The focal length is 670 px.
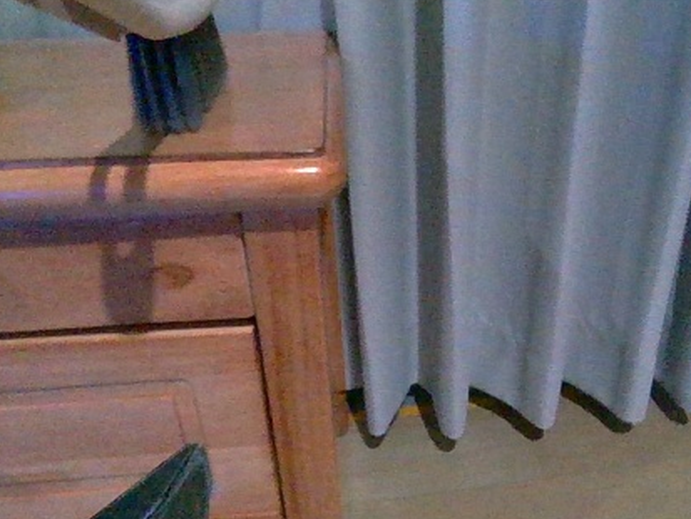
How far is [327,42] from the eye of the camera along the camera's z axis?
0.634m

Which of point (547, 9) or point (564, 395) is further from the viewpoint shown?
point (564, 395)

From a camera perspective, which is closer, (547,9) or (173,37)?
(173,37)

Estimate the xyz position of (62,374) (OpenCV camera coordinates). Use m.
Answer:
(-0.161, 0.066, 0.395)

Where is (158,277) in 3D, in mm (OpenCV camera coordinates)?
(-103, 11, 386)

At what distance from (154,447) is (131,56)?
0.745ft

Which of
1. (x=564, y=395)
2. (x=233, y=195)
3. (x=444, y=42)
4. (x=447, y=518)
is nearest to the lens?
(x=233, y=195)

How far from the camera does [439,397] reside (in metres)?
0.826

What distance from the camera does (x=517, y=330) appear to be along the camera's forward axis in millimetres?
841

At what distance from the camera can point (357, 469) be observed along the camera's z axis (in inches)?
34.81

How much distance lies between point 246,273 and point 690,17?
20.63 inches

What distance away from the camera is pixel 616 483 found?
81.5cm

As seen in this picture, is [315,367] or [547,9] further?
[547,9]

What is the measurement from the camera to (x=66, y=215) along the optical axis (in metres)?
0.353

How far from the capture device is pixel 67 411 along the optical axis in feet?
1.271

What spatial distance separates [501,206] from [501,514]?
377mm

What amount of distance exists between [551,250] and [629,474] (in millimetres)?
339

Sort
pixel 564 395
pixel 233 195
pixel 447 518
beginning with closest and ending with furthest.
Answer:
pixel 233 195
pixel 447 518
pixel 564 395

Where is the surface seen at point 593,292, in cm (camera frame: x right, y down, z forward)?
(31.0, 4.0, 80.6)

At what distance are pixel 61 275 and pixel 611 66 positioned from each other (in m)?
0.537

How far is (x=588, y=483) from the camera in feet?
2.699

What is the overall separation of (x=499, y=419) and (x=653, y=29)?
1.839 feet

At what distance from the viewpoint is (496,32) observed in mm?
669
